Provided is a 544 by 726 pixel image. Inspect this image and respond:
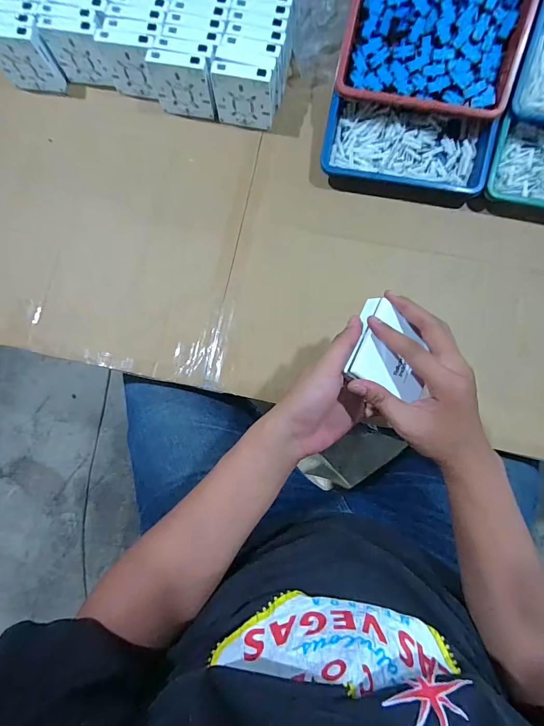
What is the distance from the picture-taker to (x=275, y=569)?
341 millimetres

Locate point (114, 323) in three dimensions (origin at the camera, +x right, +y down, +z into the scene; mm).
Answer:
(-241, -61, 543)

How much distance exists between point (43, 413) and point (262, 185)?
1.135 m

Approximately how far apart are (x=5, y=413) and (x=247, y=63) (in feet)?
4.265

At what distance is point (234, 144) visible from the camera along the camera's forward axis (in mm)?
563

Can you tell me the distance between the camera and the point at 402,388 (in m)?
0.348

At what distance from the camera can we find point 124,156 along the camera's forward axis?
1.656 feet

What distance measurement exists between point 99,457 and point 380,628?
3.855ft

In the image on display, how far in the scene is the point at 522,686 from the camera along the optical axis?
0.304 meters

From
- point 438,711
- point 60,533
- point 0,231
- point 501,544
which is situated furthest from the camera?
point 60,533

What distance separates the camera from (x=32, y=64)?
53.4cm

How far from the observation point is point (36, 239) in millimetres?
562

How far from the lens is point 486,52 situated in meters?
0.479

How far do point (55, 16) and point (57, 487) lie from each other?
3.993 ft

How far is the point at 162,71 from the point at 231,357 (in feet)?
1.388

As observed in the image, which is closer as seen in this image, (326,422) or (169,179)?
(326,422)

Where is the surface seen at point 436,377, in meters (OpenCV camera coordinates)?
(0.146, 0.013, 0.314)

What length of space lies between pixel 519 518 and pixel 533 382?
0.248m

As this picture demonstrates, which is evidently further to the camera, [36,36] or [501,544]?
[36,36]

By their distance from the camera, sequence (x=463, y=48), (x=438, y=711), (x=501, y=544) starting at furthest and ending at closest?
(x=463, y=48), (x=501, y=544), (x=438, y=711)

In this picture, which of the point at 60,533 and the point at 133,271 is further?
the point at 60,533

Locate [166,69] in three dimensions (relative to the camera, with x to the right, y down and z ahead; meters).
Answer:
(-0.150, -0.418, 0.506)

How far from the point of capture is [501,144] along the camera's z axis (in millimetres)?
495
